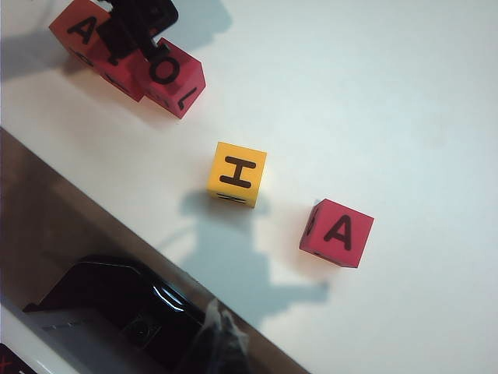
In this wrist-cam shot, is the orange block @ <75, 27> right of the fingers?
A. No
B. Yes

A

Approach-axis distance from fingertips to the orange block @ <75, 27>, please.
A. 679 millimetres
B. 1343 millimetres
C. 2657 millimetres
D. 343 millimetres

D

